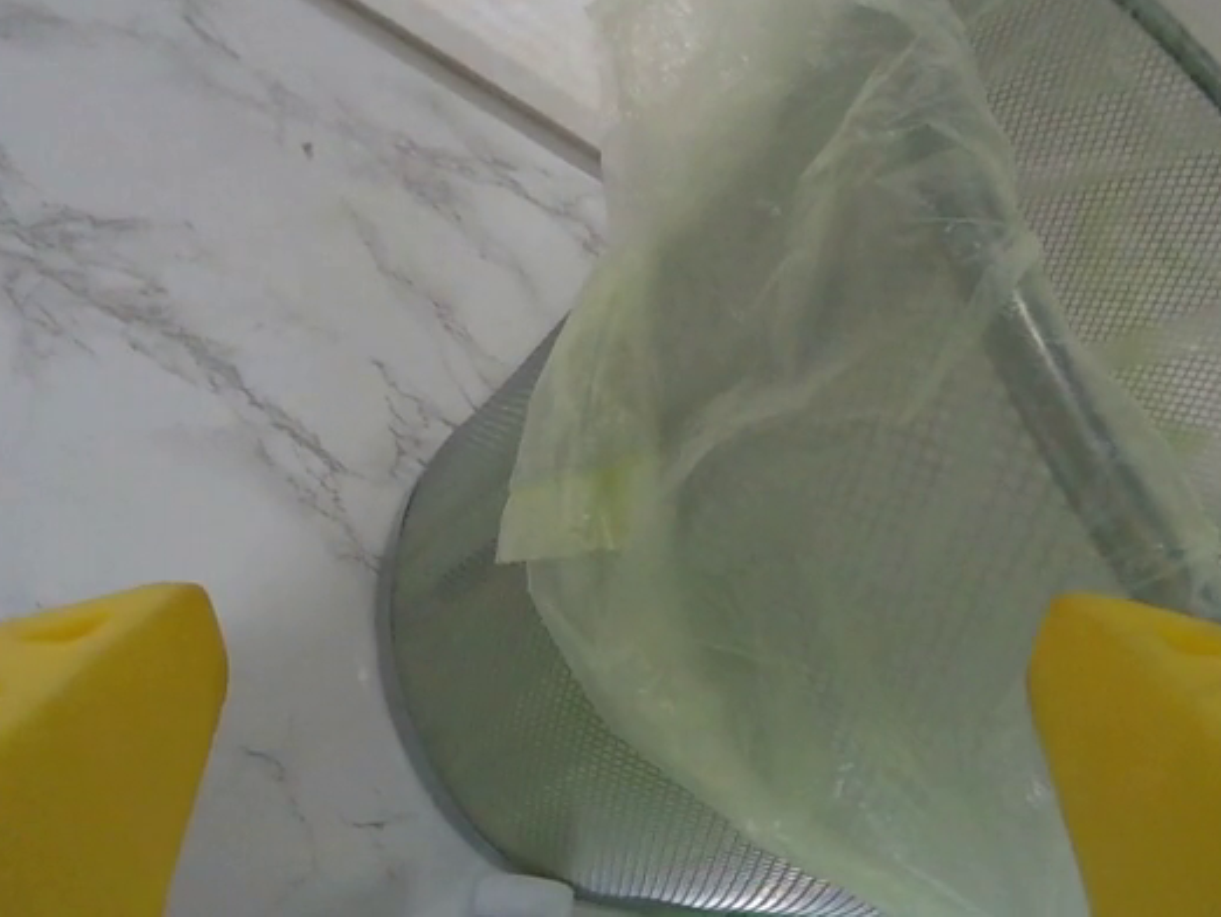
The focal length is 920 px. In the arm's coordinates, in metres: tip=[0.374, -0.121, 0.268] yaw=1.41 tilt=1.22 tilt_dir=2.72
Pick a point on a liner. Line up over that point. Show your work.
Liner: pixel (810, 377)
Spot straight below the gripper: (116, 858)
Gap right in the image ≈ 0.034 m
Gap up in the image ≈ 0.047 m
Image right, in the arm's axes = (cos(yaw), sin(yaw)) = (cos(1.41), sin(1.41)) = (0.160, 0.987)
Image up, in the arm's axes = (-sin(yaw), cos(yaw)) = (-0.987, 0.160)
Move = gap right × image right + gap up × image up = 0.034 × (0.160, 0.987) + 0.047 × (-0.987, 0.160) = (-0.041, 0.041) m
Goal = tip + move = (0.374, -0.121) + (-0.041, 0.041) = (0.333, -0.080) m
Length of the move = √((-0.041)² + 0.041²) = 0.058 m
Lined up before the move (within 0.02 m)? 0.058 ≥ 0.02, so no
